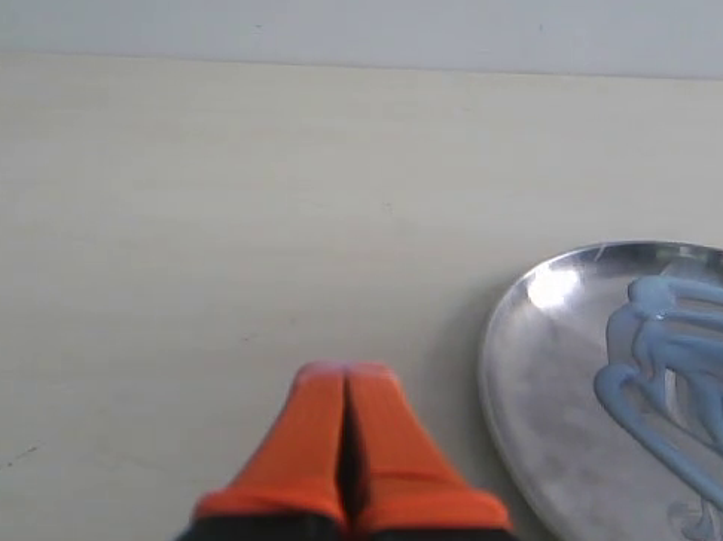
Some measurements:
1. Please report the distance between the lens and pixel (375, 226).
Approx. 45.3 cm.
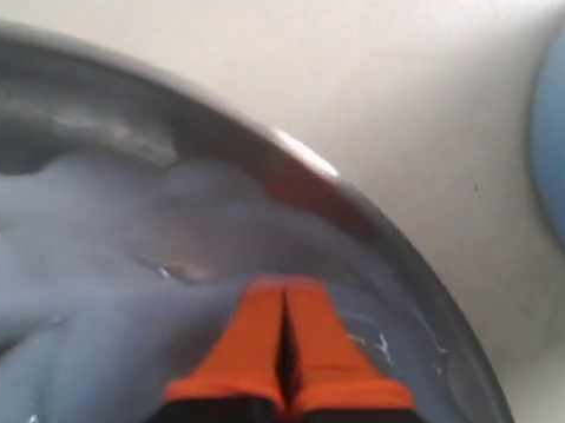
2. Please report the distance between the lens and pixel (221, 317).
Approx. 12.1 cm.
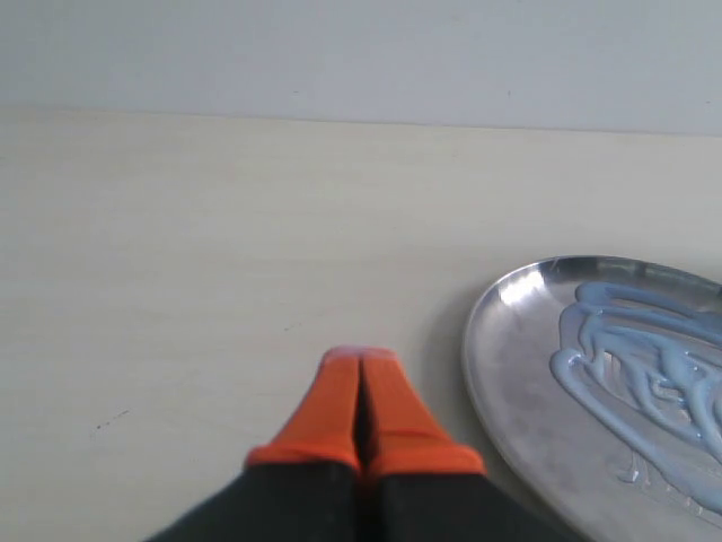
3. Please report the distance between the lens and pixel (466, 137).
Approx. 64.2 cm.
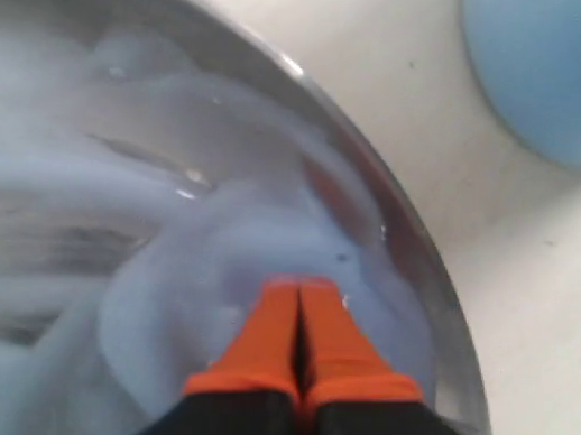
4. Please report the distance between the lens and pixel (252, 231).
Approx. 12.5 cm.
